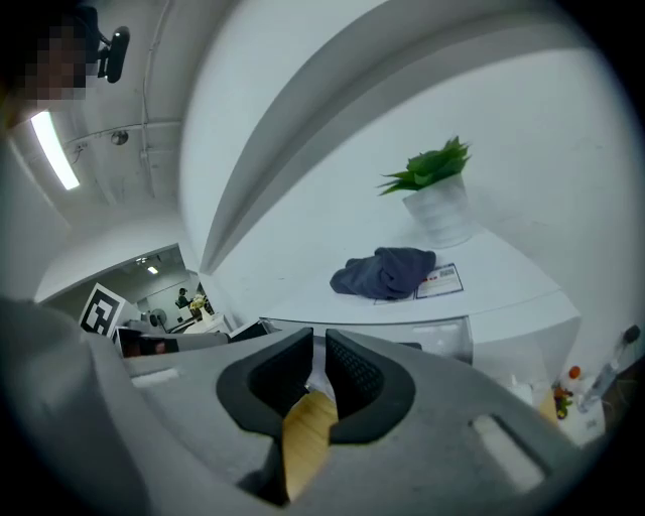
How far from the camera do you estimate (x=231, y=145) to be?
457mm

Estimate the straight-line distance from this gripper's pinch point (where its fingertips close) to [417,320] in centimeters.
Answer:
9.0

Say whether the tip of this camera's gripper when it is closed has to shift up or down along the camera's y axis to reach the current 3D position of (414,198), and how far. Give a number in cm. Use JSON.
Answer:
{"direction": "up", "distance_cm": 14.1}

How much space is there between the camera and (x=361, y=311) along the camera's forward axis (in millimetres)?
168

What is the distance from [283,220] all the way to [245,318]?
5.329 feet

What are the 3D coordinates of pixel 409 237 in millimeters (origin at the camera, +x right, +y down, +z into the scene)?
(236, -51, 369)

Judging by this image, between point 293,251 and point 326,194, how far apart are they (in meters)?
0.304

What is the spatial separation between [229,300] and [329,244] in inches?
80.53

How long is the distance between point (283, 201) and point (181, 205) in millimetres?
2280

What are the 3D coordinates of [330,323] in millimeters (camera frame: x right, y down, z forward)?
(12, 82, 179)

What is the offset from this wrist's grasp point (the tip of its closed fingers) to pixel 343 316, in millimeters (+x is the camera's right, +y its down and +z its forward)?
(35, 20, 70)

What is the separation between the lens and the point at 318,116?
38.2 centimetres

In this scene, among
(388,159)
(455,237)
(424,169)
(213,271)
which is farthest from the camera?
(213,271)

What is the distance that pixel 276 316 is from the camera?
27.8 centimetres

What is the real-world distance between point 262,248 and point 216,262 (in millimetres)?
1260

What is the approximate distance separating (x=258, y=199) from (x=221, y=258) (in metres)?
1.101

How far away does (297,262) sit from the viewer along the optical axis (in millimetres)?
688

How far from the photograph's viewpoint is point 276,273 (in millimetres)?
841

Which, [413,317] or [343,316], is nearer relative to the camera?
[413,317]

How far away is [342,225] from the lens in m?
0.482

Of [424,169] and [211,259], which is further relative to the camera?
[211,259]

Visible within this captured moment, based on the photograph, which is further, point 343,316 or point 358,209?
point 358,209

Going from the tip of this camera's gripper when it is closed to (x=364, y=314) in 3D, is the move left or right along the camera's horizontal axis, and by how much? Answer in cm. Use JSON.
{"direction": "right", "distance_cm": 5.5}

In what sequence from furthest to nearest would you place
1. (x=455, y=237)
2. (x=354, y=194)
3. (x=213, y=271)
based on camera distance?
(x=213, y=271), (x=354, y=194), (x=455, y=237)

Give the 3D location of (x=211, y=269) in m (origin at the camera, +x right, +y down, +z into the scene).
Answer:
(-1.636, 0.197, 2.003)

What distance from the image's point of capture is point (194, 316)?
249.6cm

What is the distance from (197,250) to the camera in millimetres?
1647
